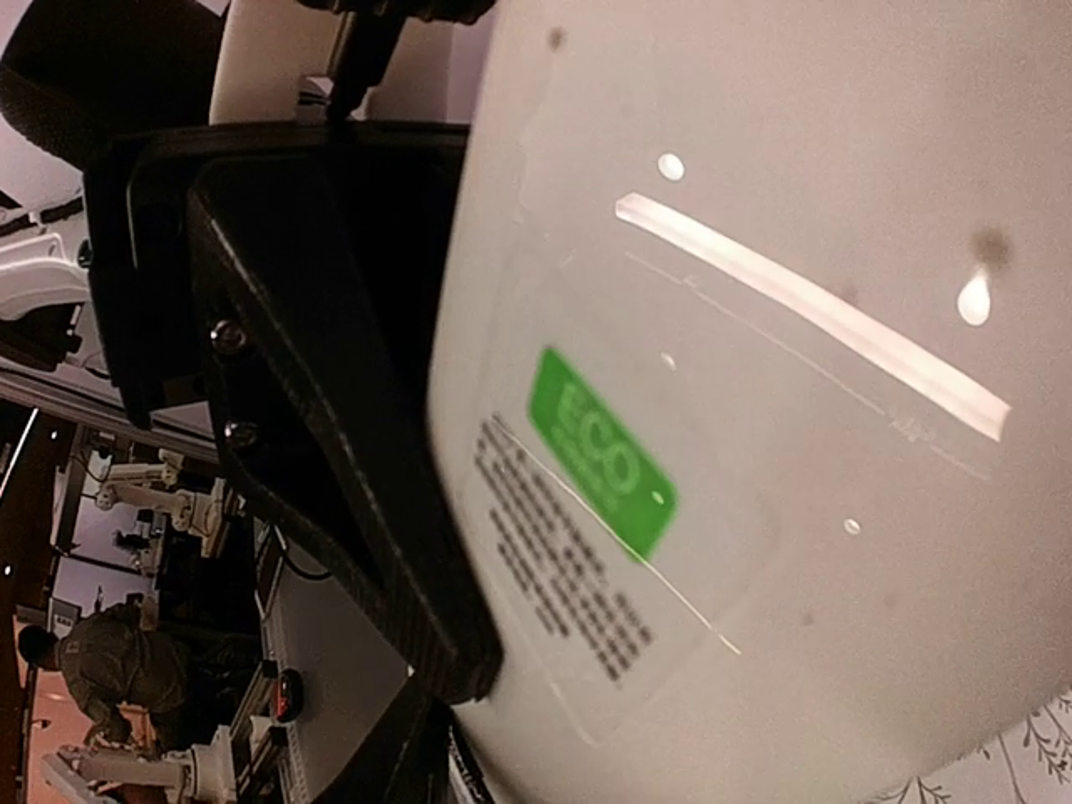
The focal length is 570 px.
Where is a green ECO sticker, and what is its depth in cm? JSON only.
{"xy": [627, 489], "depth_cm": 3.8}
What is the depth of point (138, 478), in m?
1.119
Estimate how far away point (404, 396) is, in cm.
6.6
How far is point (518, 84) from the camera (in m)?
0.038
